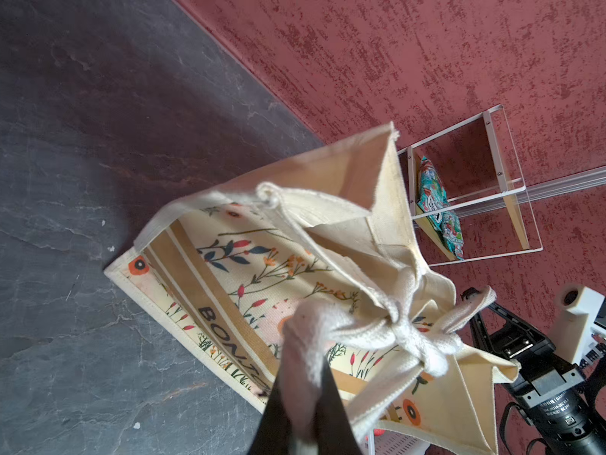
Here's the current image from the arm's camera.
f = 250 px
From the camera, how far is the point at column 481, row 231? Looks like 87 cm.
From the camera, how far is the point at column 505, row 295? Looks like 77 cm.
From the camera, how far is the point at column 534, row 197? Looks like 79 cm.
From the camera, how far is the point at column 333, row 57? Looks like 50 cm.
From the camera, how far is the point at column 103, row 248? Looks like 29 cm.
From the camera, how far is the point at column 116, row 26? Looks like 35 cm.
